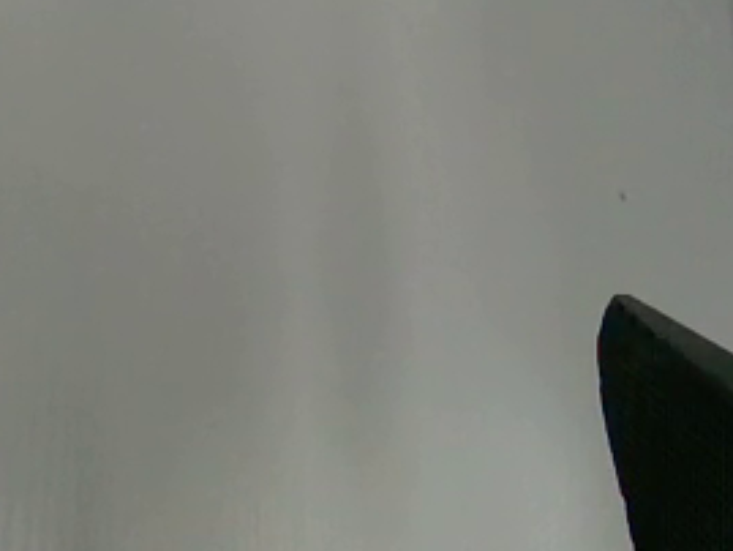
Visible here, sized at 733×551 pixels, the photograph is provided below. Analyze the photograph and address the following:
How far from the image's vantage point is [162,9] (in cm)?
39.5

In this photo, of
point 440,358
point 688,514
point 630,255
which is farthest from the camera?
point 630,255

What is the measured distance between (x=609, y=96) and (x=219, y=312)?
0.196 metres

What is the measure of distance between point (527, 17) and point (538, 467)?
186 millimetres

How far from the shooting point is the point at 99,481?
368 mm

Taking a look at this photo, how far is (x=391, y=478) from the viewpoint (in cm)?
40.8

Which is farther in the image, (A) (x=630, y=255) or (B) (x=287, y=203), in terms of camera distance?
(A) (x=630, y=255)

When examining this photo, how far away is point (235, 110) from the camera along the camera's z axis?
0.401 metres

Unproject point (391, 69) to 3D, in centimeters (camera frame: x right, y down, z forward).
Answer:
(0.9, -8.3, 42.7)

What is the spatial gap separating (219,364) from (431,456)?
0.090m

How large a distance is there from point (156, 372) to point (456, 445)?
11.9 cm

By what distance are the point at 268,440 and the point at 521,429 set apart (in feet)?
0.339

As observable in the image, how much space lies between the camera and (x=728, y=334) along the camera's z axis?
47.1 cm

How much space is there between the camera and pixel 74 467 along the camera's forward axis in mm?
366

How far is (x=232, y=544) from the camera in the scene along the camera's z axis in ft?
1.257

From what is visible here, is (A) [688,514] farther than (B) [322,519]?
No

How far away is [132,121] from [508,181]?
0.155m

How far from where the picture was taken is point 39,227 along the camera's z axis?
0.370 metres

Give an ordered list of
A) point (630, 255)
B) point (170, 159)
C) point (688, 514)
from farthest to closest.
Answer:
point (630, 255) → point (170, 159) → point (688, 514)

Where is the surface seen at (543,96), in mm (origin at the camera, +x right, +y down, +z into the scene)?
(74, -75, 451)

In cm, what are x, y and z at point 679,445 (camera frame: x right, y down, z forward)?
(3.4, 1.9, 12.2)

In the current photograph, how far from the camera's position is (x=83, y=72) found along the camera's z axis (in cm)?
38.1

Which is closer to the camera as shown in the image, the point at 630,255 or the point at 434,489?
the point at 434,489
